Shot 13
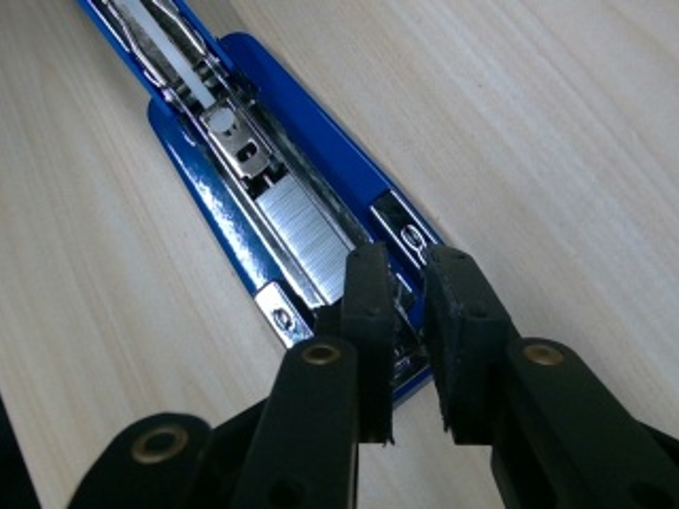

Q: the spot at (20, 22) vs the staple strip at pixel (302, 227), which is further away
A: The spot at (20, 22).
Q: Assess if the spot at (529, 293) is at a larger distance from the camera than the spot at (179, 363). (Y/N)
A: N.
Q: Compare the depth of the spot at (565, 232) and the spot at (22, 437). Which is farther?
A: The spot at (22, 437).
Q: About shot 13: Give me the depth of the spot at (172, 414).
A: ~6.2cm.
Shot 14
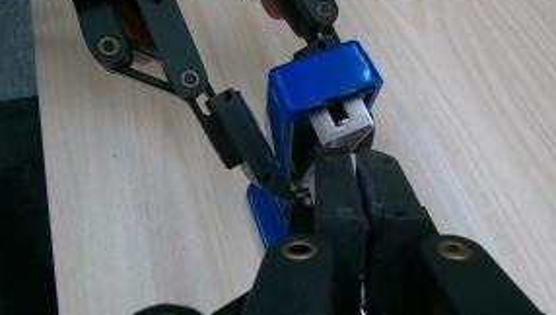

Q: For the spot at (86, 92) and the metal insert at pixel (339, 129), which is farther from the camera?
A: The spot at (86, 92).
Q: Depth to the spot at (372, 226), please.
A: ~7.6cm.
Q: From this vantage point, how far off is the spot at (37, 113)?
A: ~29.4cm.
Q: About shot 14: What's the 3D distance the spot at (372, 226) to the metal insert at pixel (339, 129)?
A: ~4.6cm.
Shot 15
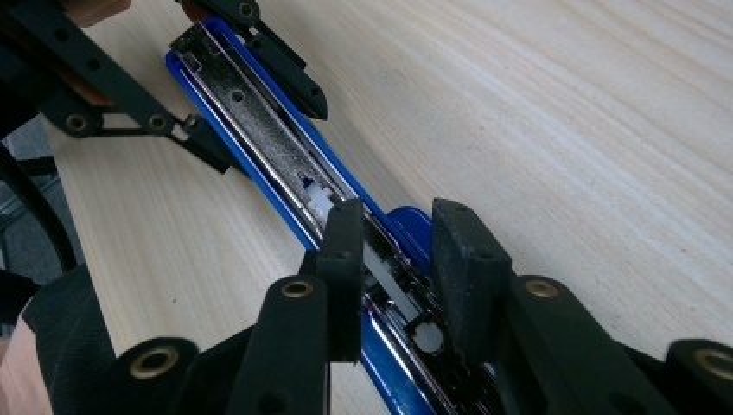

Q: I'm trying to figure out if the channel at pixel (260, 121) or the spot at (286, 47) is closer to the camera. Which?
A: The channel at pixel (260, 121).
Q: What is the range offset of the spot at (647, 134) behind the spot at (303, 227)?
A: ~2.9cm.
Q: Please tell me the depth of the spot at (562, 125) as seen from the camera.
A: ~14.4cm.
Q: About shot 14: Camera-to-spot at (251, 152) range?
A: ~12.9cm.
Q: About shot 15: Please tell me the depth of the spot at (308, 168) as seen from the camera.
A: ~10.9cm.
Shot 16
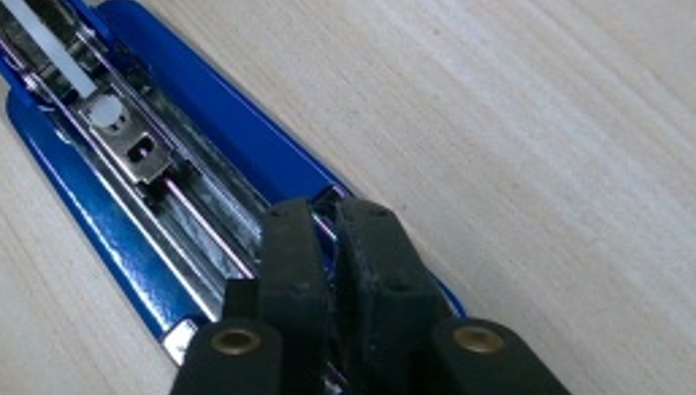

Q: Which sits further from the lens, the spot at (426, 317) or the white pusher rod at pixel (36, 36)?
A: The white pusher rod at pixel (36, 36).
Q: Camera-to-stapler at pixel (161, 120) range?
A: ~13.5cm.
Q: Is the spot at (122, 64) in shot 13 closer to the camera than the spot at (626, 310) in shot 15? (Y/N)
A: N.
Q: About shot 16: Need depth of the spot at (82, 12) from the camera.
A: ~13.1cm.
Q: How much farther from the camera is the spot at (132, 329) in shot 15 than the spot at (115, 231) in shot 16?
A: 3.1cm.
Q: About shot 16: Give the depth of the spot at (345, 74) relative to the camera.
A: ~15.6cm.
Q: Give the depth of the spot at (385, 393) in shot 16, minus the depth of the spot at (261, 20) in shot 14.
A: -20.1cm.
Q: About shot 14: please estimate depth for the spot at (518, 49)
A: ~26.0cm.
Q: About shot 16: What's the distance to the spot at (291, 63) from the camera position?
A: ~15.9cm.
